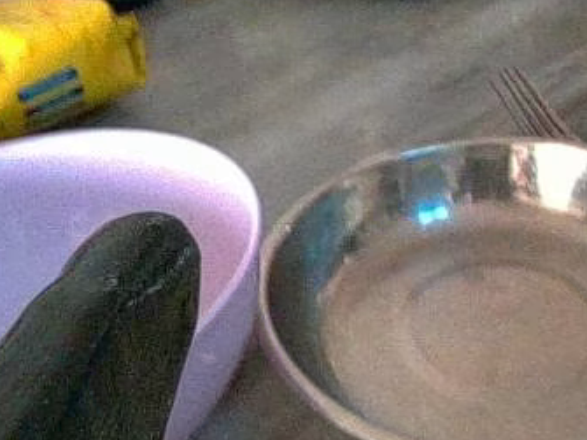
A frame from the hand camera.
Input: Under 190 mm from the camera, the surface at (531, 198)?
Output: No.
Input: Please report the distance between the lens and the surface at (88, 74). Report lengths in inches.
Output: 15
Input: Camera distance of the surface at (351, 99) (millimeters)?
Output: 400
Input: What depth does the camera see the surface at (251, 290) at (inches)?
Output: 8
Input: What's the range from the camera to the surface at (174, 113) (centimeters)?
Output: 41
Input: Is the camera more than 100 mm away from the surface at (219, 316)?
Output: Yes.
